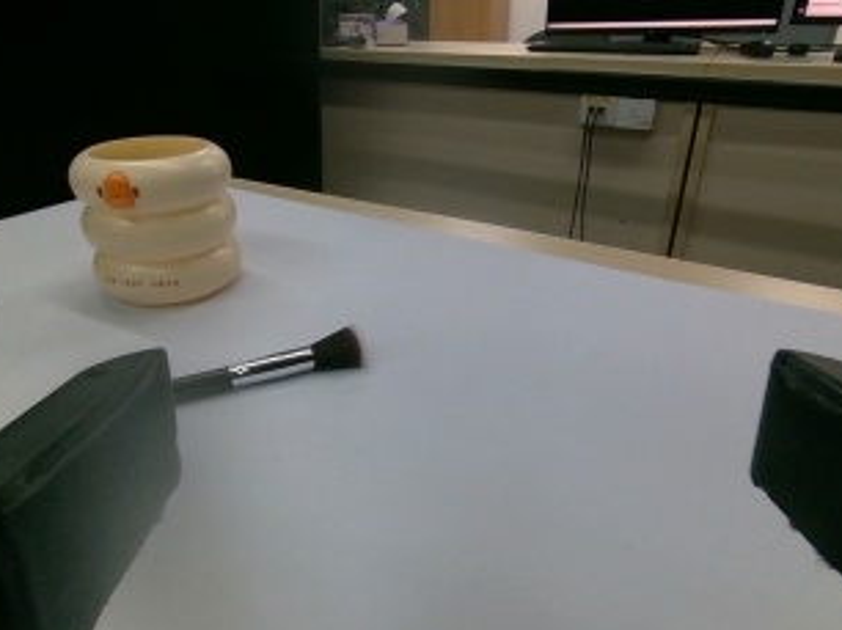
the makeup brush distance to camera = 33.8 centimetres
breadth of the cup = 9.6 centimetres
